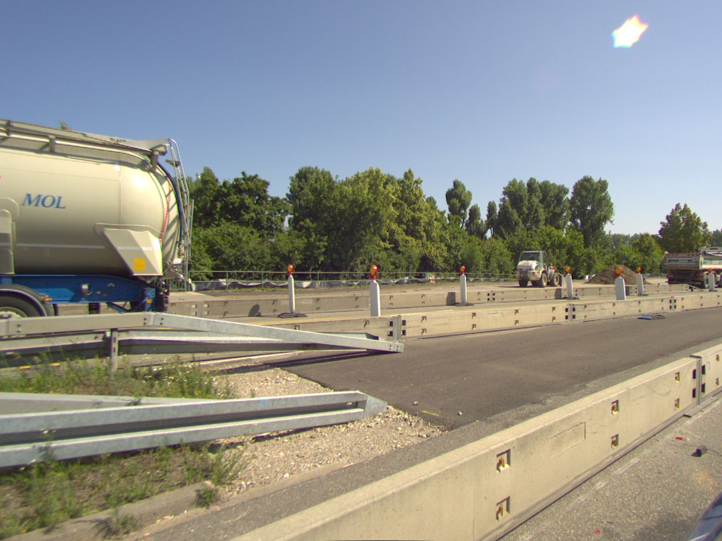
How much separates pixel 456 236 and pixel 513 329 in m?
37.2

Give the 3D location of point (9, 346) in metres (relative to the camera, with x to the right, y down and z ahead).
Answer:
(-3.75, 0.78, 4.98)

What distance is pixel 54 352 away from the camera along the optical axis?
5.23 meters

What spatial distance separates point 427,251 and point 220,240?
1938 cm

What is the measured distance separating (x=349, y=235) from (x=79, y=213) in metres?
24.0

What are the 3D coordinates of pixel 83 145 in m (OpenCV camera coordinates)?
(-5.11, -2.23, 8.47)

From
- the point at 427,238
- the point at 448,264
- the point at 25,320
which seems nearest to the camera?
the point at 25,320

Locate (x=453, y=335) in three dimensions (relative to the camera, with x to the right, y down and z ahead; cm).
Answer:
(209, 140, 998)

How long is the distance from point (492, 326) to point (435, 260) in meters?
31.5

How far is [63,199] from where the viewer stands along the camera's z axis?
784 centimetres

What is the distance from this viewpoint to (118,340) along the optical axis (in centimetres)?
550

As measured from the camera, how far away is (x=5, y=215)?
24.4 ft

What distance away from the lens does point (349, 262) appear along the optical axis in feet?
104

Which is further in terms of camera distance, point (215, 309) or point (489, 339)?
point (215, 309)

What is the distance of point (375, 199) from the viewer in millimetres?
30371

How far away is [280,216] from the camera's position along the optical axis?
33.7 meters

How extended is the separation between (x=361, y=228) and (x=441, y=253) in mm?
14711

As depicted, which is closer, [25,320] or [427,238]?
[25,320]

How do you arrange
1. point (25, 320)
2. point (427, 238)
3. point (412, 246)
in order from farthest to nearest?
1. point (427, 238)
2. point (412, 246)
3. point (25, 320)

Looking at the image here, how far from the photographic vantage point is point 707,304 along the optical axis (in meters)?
16.2

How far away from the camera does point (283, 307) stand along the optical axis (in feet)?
47.0

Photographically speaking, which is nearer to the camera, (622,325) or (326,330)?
(326,330)

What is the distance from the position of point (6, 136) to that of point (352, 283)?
2395cm
